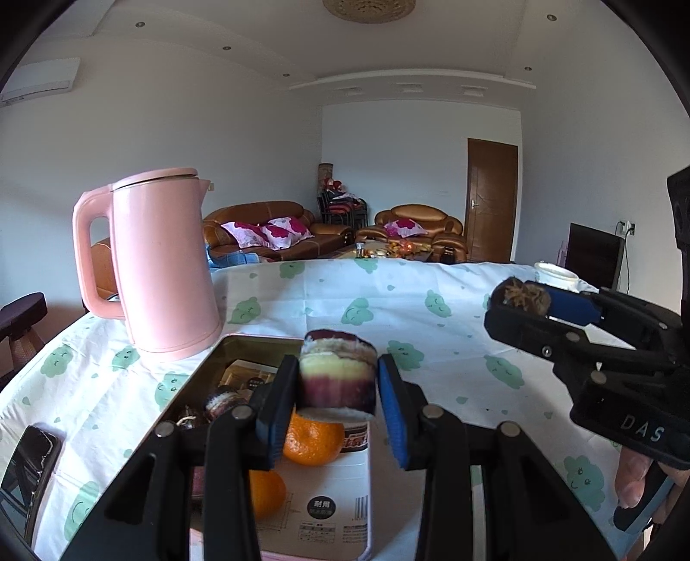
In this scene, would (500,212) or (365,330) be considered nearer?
(365,330)

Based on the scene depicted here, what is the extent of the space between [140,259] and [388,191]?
14.578ft

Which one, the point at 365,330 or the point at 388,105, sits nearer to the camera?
the point at 365,330

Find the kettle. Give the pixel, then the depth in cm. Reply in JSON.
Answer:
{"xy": [158, 268], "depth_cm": 24.8}

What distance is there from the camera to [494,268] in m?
0.49

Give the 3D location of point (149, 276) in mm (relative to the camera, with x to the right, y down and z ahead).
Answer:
(-214, -21, 244)

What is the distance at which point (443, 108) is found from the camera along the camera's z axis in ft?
10.88

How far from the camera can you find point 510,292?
4.45 inches

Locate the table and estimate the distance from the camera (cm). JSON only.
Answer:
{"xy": [430, 345], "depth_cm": 33.0}

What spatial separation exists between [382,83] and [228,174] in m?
2.67

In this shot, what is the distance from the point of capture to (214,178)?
2505 millimetres

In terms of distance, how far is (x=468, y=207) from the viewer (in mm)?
3765

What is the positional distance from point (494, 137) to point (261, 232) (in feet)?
12.85

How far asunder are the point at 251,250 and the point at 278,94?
275.9 centimetres

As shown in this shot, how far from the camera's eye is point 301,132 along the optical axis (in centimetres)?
373.2

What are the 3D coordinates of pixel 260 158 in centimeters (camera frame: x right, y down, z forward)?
(-103.0, -183.5, 308.8)

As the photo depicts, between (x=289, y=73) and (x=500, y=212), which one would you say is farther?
(x=500, y=212)

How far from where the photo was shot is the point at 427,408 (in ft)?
0.26

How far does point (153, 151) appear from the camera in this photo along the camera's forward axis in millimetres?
1738
